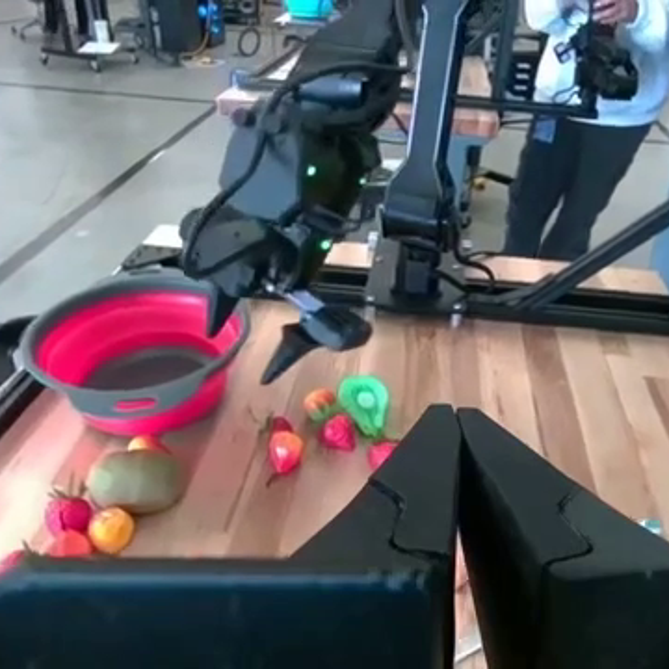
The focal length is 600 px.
Question: If the end effector travels 0.1 m straight along where it's pointed, does it stop short of the green fruit at pixel (134, 476)? (yes/no)
Answer: Yes

Question: How much left-right adjustment before the fingers are lined up with the green fruit at pixel (134, 476)?
Answer: 0.213 m to the left

Question: Along the gripper frame's vertical axis, how far is the green fruit at pixel (134, 476) from where the gripper points?
Answer: 0.202 m down

